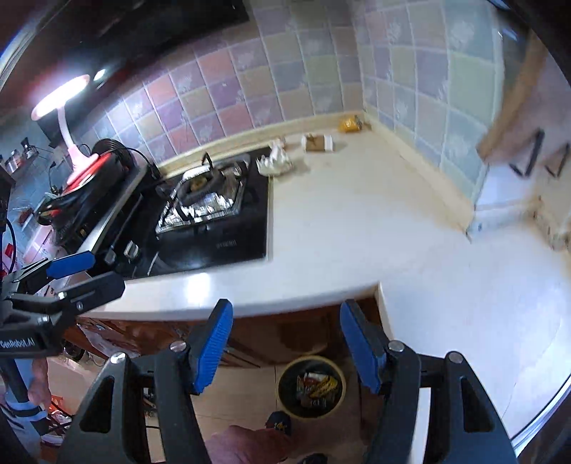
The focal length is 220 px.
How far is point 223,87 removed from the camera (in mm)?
497

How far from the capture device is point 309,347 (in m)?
0.605

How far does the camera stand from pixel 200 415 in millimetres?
741

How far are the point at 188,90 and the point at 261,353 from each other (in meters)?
0.864

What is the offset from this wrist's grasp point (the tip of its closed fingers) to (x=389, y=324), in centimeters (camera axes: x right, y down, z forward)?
(11.9, 5.8, 9.5)

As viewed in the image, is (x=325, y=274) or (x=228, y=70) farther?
(x=228, y=70)

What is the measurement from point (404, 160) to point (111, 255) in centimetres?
72.6

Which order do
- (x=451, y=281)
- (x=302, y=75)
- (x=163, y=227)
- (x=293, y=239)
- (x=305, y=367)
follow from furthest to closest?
1. (x=305, y=367)
2. (x=302, y=75)
3. (x=163, y=227)
4. (x=293, y=239)
5. (x=451, y=281)

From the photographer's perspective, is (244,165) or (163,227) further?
(244,165)

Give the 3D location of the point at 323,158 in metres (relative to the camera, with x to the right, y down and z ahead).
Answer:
(0.087, -0.200, 0.482)

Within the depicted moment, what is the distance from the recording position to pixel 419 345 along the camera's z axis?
19.5cm

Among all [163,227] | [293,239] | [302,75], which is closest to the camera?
[293,239]

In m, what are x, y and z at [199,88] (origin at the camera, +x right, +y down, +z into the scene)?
(-0.258, -0.459, 0.486)

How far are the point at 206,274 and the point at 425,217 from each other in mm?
370

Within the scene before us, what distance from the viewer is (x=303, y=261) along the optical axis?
0.311 m

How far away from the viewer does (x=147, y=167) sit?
0.588m

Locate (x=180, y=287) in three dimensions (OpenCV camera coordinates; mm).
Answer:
(-175, 73, 327)

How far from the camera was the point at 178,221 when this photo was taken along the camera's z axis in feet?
1.395

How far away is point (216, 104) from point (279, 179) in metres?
0.351

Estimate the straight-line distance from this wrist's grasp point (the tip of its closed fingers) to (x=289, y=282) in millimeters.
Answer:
165

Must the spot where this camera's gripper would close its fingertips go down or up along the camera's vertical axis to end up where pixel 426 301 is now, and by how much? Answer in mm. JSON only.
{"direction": "down", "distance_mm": 35}

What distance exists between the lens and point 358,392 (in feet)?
2.258

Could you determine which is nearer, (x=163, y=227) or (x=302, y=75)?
(x=163, y=227)

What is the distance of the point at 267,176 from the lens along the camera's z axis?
46.6 centimetres

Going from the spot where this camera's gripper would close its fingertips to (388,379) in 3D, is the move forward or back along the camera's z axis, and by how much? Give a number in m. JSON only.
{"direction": "back", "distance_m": 0.071}

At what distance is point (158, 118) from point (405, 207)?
0.738m

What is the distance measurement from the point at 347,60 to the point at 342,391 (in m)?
1.001
